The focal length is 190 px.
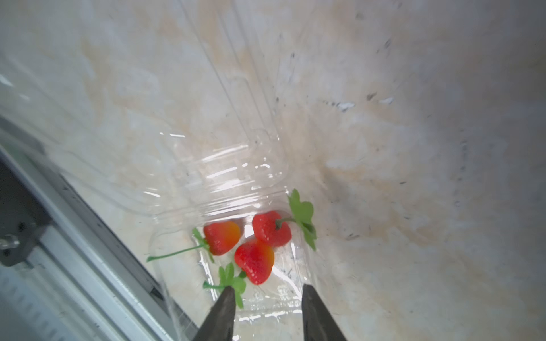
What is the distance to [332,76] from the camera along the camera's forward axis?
0.108 metres

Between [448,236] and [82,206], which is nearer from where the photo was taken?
[448,236]

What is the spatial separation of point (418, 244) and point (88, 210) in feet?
0.797

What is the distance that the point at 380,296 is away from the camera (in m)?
0.127

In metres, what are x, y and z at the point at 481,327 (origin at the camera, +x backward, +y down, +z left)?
(-0.120, 0.088, -0.133)

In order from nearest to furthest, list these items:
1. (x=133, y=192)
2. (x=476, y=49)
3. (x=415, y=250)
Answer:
(x=476, y=49)
(x=415, y=250)
(x=133, y=192)

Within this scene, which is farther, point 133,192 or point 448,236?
point 133,192

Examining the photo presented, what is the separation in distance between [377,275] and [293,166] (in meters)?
0.087

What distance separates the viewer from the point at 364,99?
107 millimetres

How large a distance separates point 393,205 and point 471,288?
6.8 centimetres

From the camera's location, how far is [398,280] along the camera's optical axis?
0.123m

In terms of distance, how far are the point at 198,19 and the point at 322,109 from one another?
0.089m

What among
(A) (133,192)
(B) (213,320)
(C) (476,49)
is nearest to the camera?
(B) (213,320)

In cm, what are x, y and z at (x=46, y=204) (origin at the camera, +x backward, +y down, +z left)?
(-16.1, 2.1, 18.9)

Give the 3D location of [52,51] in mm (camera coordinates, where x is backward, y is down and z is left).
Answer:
(-134, -82, 152)

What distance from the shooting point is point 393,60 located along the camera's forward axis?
0.102 metres

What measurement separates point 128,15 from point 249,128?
10.1 centimetres

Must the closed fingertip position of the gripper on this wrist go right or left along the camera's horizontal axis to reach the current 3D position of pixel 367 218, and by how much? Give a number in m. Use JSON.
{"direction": "right", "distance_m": 0.060}

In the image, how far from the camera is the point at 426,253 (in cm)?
11.7

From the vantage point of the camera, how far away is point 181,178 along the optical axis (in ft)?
0.445

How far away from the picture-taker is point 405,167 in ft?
0.362

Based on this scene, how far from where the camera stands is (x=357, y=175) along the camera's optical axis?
0.379 ft

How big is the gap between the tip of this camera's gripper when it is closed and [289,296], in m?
0.055

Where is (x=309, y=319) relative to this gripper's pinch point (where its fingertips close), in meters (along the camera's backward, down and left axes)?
(0.018, 0.003, -0.015)

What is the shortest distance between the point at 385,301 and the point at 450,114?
113 millimetres

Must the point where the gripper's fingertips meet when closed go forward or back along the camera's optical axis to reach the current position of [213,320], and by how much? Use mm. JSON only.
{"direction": "back", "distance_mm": 25}
